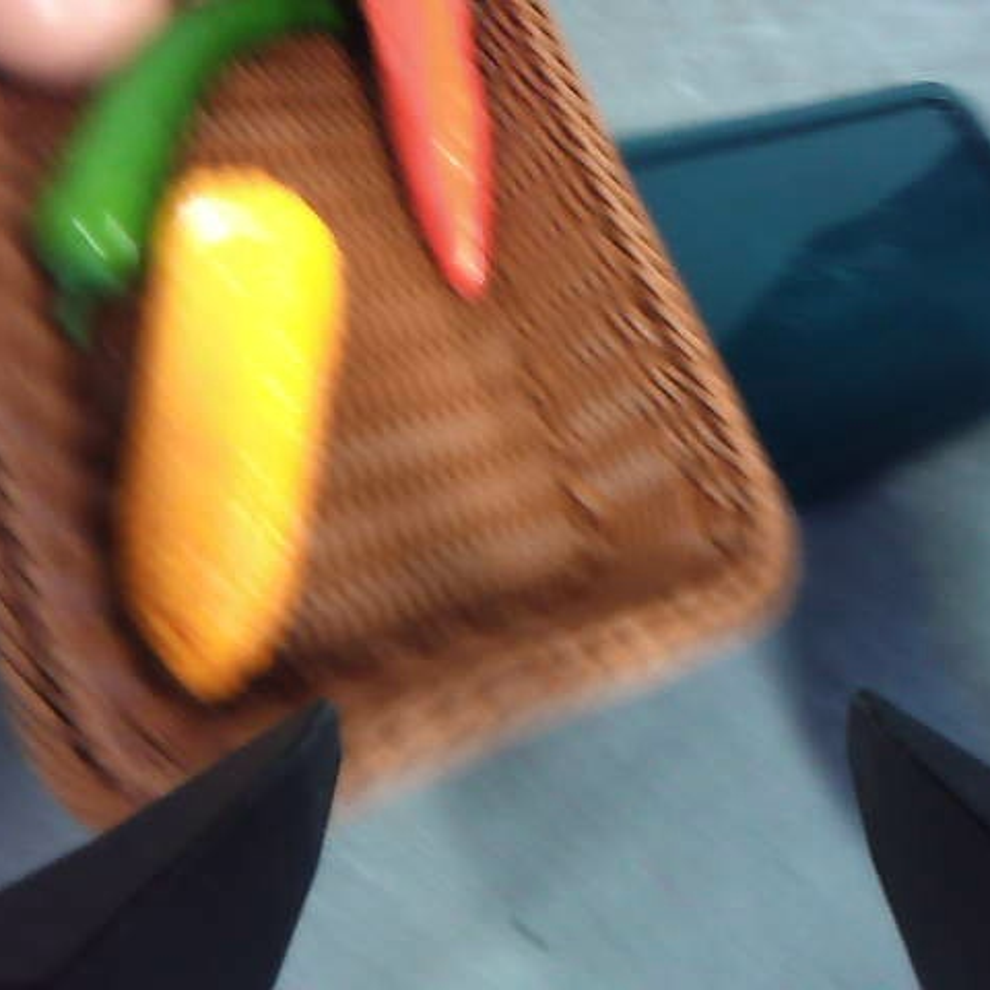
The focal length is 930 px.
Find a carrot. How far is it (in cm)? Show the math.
Position in the image: (434, 126)
Edges: (395, 153), (494, 135)
Apparent size = sqrt((494 - 395)**2 + (153 - 135)**2) = 101 px
True size ~ 3.5 cm
Distance = focal length * true size / apparent size = 930 * 3.5 / 101 = 32.2 cm
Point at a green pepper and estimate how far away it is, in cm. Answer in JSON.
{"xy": [128, 155], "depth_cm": 27.0}
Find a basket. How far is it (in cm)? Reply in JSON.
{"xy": [621, 516], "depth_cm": 30.1}
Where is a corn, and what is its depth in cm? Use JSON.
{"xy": [232, 413], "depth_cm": 23.7}
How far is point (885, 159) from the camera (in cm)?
45.0
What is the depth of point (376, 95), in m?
0.344
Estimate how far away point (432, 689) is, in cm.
22.4
